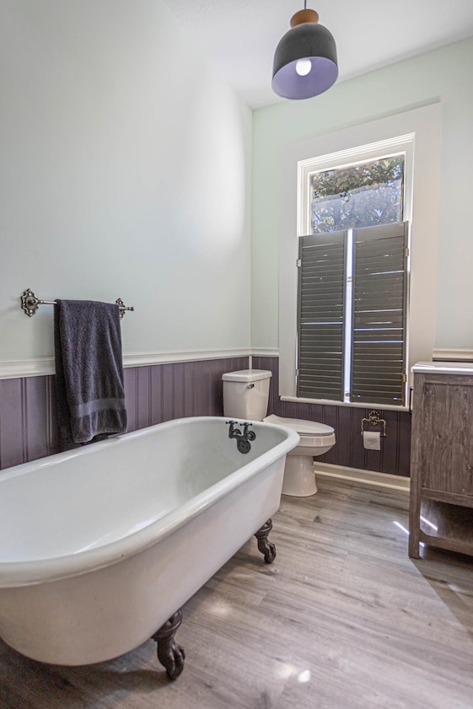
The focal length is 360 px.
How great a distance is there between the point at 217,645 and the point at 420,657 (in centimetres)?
66

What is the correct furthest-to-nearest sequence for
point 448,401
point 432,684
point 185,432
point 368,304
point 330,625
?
point 368,304 > point 185,432 > point 448,401 > point 330,625 > point 432,684

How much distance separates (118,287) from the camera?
1.82 meters

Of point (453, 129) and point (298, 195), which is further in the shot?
point (298, 195)

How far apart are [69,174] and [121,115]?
50 cm

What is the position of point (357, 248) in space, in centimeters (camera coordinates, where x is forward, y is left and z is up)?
(249, -84, 73)

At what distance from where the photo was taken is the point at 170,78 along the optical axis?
2094 millimetres

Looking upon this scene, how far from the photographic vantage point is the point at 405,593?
1.46m

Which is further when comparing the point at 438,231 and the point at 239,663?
the point at 438,231

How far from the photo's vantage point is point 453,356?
2.25 metres

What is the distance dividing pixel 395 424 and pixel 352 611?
1348 millimetres

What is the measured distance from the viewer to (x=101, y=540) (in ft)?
4.82

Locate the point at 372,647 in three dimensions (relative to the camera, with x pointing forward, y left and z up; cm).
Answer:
(120, -46, -99)

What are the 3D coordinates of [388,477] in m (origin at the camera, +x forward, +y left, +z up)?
(2.46, -1.04, -0.84)

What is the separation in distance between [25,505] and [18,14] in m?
1.84

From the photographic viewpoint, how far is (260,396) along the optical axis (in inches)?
99.8

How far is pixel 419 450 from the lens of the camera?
1.67 metres

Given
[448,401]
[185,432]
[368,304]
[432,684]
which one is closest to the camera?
[432,684]

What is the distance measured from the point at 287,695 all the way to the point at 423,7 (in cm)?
318

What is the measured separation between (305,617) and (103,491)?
3.07 ft

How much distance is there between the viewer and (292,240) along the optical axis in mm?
2759

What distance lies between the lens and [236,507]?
1299 millimetres

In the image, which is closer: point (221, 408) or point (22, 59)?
point (22, 59)
